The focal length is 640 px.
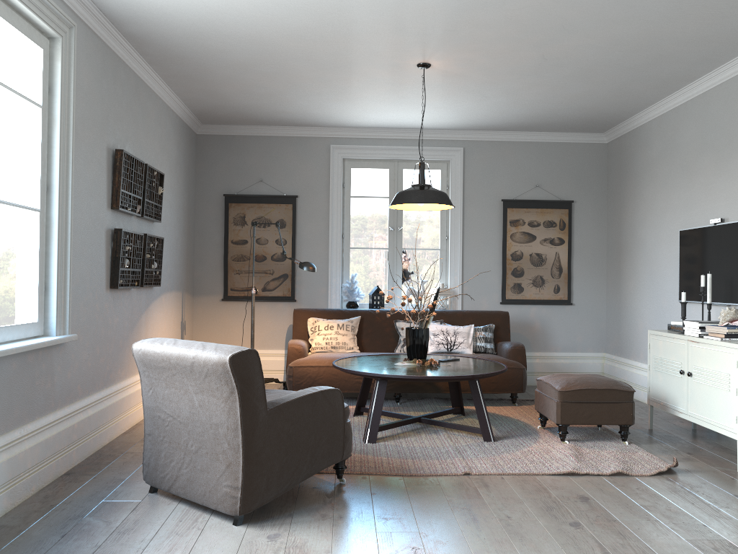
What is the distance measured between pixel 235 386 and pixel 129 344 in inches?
91.1

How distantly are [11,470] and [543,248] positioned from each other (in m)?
5.43

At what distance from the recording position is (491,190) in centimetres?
696

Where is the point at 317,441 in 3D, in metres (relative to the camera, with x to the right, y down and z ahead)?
(-0.26, 0.84, 3.20)

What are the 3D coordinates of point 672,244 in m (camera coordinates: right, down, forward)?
(2.66, -0.24, 5.60)

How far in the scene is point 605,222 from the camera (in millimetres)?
6999

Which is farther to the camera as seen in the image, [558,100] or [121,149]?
[558,100]

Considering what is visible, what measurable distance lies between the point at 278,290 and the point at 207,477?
3.93 metres

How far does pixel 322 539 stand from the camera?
2.73 m

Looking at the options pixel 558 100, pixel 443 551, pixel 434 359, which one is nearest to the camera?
pixel 443 551

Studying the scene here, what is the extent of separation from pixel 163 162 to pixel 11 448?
314cm

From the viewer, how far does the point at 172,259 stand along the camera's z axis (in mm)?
5958

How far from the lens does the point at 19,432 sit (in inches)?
124

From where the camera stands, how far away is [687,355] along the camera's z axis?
4363mm

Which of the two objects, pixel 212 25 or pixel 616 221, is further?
pixel 616 221

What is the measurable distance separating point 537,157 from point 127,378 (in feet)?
15.5

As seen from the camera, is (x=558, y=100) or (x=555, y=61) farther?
(x=558, y=100)

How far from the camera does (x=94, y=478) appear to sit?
11.5 ft

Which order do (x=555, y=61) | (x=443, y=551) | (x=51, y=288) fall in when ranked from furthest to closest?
(x=555, y=61)
(x=51, y=288)
(x=443, y=551)

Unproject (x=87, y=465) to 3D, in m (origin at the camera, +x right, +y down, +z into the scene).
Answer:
(-1.65, 1.13, 3.75)

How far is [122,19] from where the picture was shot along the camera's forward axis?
4.04 meters

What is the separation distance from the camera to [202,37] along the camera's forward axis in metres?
4.33

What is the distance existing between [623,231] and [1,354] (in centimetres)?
571
